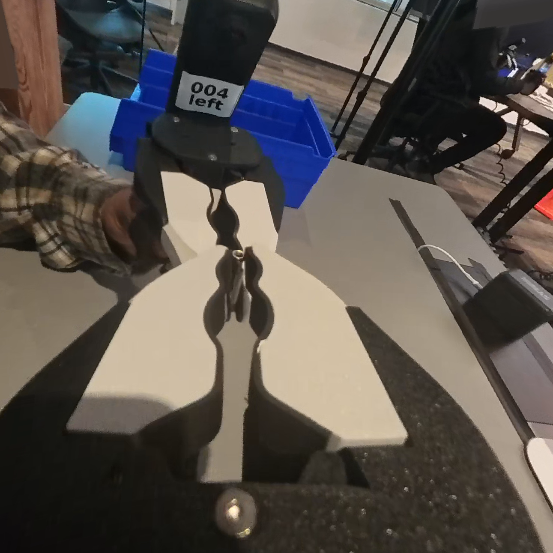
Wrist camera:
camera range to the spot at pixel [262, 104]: 0.61m
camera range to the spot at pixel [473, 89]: 2.14m
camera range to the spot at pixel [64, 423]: 0.06m
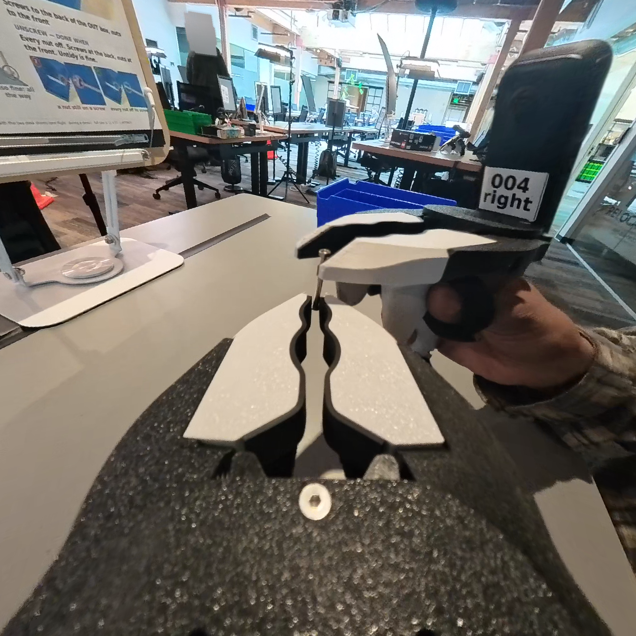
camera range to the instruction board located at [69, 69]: 0.29m
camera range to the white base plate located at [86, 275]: 0.38m
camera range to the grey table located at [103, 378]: 0.27m
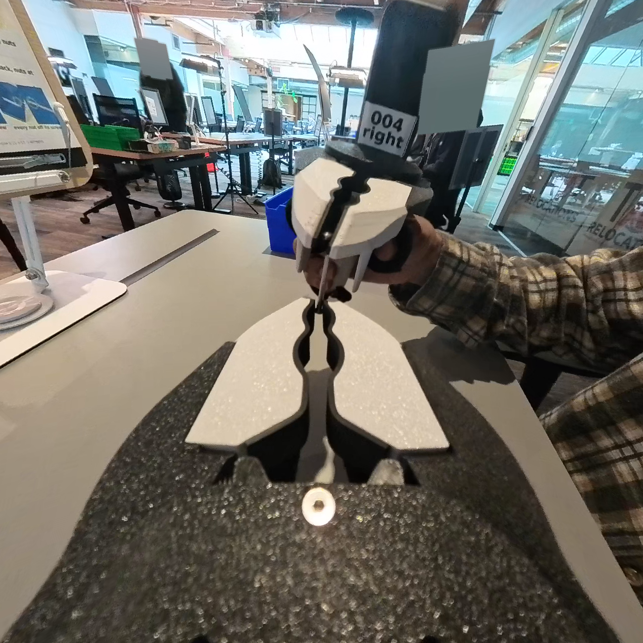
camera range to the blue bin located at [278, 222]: 0.56m
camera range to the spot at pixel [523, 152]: 3.33m
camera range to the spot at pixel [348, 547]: 0.04m
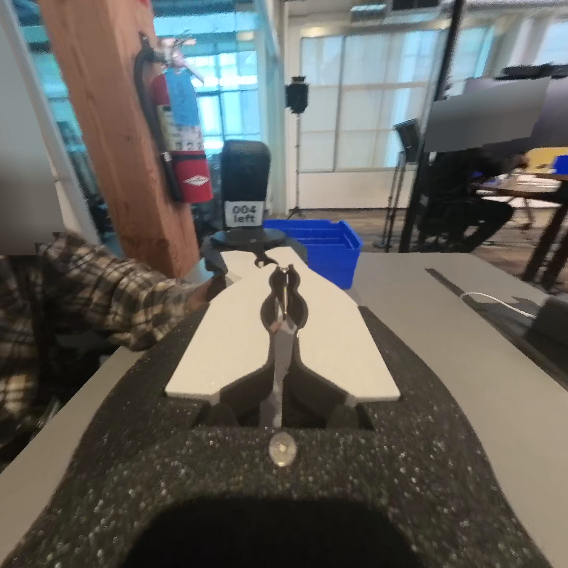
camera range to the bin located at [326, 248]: 0.45m
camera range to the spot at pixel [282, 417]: 0.26m
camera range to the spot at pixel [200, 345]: 0.08m
